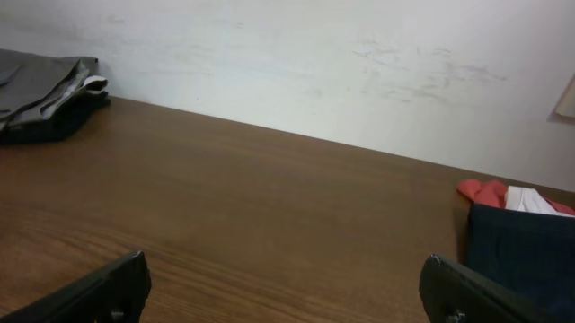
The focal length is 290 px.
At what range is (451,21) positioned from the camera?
0.496 m

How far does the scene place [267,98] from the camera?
0.632m

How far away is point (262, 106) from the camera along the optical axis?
643 millimetres

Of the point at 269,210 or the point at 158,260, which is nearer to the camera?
the point at 158,260

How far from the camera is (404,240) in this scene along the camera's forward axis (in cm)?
38.3

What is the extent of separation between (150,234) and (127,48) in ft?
1.656

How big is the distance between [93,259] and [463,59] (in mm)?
628

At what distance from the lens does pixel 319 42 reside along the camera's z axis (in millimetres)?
558

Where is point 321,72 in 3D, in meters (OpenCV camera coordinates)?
(0.073, -0.177, 0.583)

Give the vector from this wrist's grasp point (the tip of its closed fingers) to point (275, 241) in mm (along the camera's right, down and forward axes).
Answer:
(-11, 63, 257)

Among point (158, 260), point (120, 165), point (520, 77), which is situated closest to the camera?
point (158, 260)

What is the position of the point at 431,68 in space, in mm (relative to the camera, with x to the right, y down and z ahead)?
(271, -170, 536)

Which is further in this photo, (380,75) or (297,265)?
(380,75)

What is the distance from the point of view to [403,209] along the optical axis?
1.462 ft

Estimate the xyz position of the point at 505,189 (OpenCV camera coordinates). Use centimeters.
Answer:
(35.3, 4.7, 46.2)

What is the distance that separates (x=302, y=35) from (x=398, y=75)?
0.199m

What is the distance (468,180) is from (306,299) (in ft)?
1.288

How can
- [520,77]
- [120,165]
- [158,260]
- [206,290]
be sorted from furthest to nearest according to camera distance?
[520,77]
[120,165]
[158,260]
[206,290]

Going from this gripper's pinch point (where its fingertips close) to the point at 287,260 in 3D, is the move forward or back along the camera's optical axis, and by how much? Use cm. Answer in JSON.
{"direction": "forward", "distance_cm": 23.3}

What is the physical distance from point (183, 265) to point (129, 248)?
0.066 metres

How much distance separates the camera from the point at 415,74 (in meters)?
0.546

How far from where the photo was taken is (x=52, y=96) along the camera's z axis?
509 mm

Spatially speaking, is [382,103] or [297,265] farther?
[382,103]

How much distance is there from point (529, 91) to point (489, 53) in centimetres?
10.4

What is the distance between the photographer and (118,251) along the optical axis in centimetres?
30.9

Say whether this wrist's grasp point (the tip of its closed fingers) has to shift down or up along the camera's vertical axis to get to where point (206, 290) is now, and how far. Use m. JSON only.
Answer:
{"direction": "down", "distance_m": 0.092}

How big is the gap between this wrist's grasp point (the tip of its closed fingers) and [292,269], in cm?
23.8
